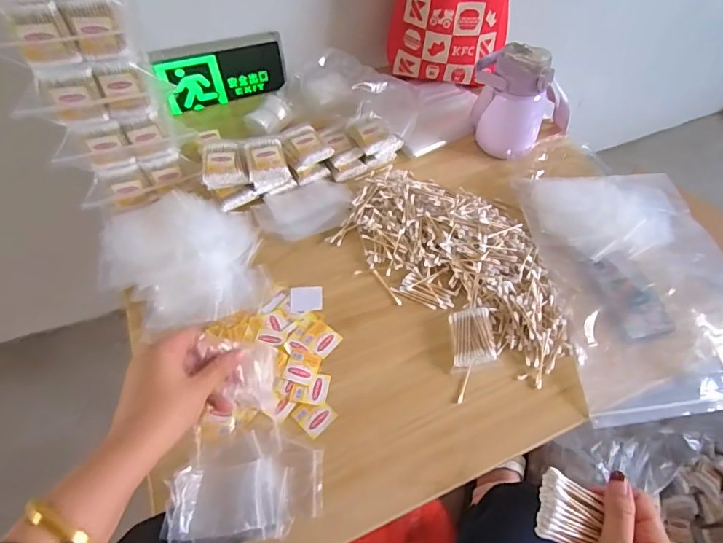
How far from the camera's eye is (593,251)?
26.05 inches

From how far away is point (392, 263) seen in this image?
69.0 cm

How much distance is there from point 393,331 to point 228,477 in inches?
9.96

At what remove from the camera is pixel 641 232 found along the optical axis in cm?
67.4

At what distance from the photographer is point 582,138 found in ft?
6.12

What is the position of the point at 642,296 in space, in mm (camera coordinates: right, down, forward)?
(391, 34, 628)

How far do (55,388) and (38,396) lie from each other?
3.5 centimetres

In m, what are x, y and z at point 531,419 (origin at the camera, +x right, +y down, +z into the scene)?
(0.205, 0.178, 0.561)

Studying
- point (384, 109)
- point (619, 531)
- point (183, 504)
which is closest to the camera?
point (619, 531)

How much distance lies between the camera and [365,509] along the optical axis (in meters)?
0.53

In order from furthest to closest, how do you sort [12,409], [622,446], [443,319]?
1. [12,409]
2. [622,446]
3. [443,319]

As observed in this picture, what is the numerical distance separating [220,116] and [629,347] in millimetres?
803

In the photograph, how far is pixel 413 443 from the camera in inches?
22.05

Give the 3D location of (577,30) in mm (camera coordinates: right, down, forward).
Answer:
(830, -925, 1737)

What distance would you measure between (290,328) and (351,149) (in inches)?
12.46

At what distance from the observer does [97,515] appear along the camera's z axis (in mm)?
359

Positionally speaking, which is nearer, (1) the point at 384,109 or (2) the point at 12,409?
(1) the point at 384,109

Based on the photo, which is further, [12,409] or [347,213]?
[12,409]

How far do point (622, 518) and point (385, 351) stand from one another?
33.7cm

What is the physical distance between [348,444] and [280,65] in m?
0.68

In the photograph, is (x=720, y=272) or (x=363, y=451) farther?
(x=720, y=272)

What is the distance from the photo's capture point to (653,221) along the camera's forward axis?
0.69m

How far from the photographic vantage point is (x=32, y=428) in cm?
121.3
